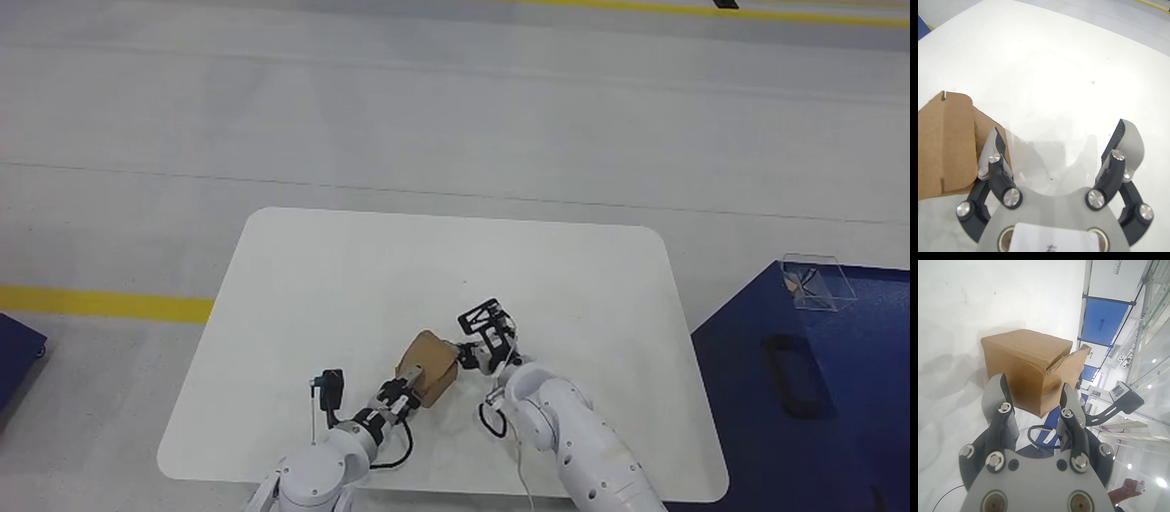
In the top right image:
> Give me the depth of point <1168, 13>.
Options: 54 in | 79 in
54 in
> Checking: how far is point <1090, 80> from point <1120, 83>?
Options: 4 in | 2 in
2 in
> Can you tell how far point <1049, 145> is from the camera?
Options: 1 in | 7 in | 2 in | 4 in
7 in
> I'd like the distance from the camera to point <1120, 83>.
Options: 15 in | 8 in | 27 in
8 in
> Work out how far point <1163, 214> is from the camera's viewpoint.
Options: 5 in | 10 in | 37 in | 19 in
5 in
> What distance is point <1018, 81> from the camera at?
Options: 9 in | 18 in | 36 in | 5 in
9 in
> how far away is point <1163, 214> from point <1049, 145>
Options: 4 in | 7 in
7 in
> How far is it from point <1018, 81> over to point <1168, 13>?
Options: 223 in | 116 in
116 in
